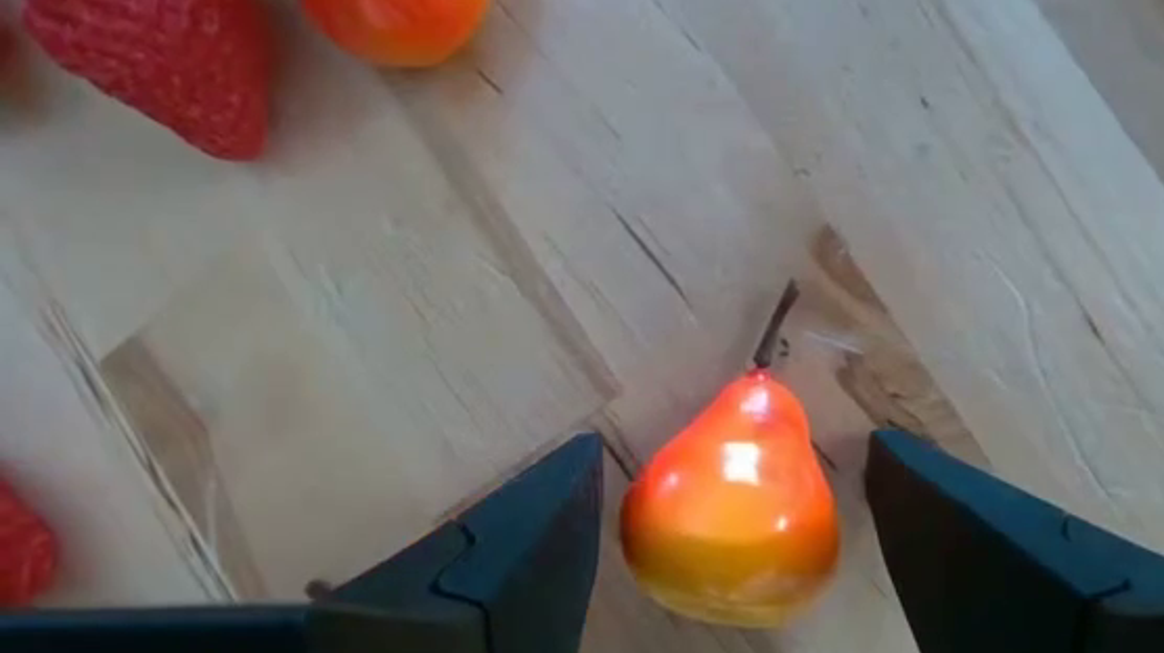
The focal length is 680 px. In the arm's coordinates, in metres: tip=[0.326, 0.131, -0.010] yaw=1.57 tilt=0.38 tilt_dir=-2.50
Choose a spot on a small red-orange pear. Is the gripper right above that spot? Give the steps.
Small red-orange pear: at (729, 526)
Where the gripper would land: (747, 456)
Error right in the image ≈ 0.000 m
Error up in the image ≈ -0.006 m
Image right, in the arm's axes = (cos(yaw), sin(yaw)) = (cos(1.57), sin(1.57)) = (0.001, 1.000)
Image up, in the arm's axes = (-sin(yaw), cos(yaw)) = (-1.000, 0.001)
Move = error right * image right + error up * image up = 0.000 * (0.001, 1.000) + (-0.006) * (-1.000, 0.001) = (0.006, 0.000) m
New position = tip + move = (0.326, 0.131) + (0.006, 0.000) = (0.332, 0.131) m
Length of the move = sqrt(0.006^2 + 0.000^2) = 0.006 m
Lined up (within 0.02 m)? 0.006 < 0.02, so yes
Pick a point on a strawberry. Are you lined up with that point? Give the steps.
Strawberry: at (155, 47)
Where the gripper would land: (747, 456)
Error right in the image ≈ -0.087 m
Error up in the image ≈ 0.063 m
Image right, in the arm's axes = (cos(yaw), sin(yaw)) = (cos(1.57), sin(1.57)) = (0.001, 1.000)
Image up, in the arm's axes = (-sin(yaw), cos(yaw)) = (-1.000, 0.001)
Move = error right * image right + error up * image up = -0.087 * (0.001, 1.000) + 0.063 * (-1.000, 0.001) = (-0.063, -0.087) m
New position = tip + move = (0.326, 0.131) + (-0.063, -0.087) = (0.263, 0.044) m
Length of the move = sqrt((-0.063)^2 + (-0.087)^2) = 0.107 m
Lined up (within 0.02 m)? 0.107 >= 0.02, so no
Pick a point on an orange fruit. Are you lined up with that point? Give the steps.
Orange fruit: at (392, 1)
Where the gripper would land: (747, 456)
Error right in the image ≈ -0.050 m
Error up in the image ≈ 0.069 m
Image right, in the arm's axes = (cos(yaw), sin(yaw)) = (cos(1.57), sin(1.57)) = (0.001, 1.000)
Image up, in the arm's axes = (-sin(yaw), cos(yaw)) = (-1.000, 0.001)
Move = error right * image right + error up * image up = -0.050 * (0.001, 1.000) + 0.069 * (-1.000, 0.001) = (-0.069, -0.050) m
New position = tip + move = (0.326, 0.131) + (-0.069, -0.050) = (0.257, 0.081) m
Length of the move = sqrt((-0.069)^2 + (-0.050)^2) = 0.085 m
Lined up (within 0.02 m)? 0.085 >= 0.02, so no
